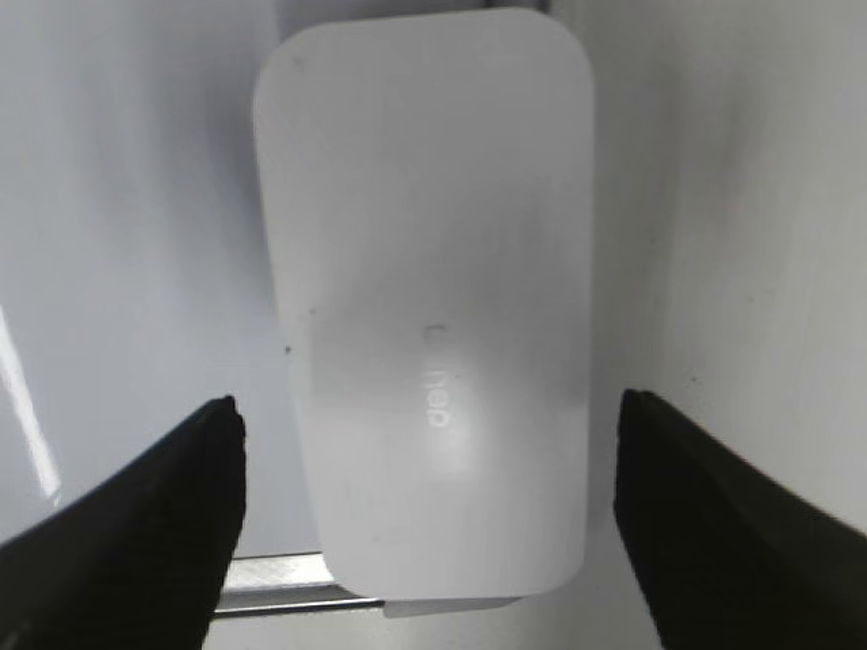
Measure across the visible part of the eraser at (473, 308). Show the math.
True span ~ 6.3 cm
Opposite edges: (278, 308), (589, 308)
Span in pixels = 589 - 278 = 311 px
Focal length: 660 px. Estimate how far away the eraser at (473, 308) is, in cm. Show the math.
Depth = focal length * true span / span in pixels = 660 * 6.3 / 311 = 13.4 cm
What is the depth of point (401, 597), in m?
0.162
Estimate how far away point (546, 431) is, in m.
0.143
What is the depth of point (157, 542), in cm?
8.4
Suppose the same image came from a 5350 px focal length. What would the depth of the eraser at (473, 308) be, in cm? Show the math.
Depth = focal length * true span / span in pixels = 5350 * 6.3 / 311 = 108.4 cm
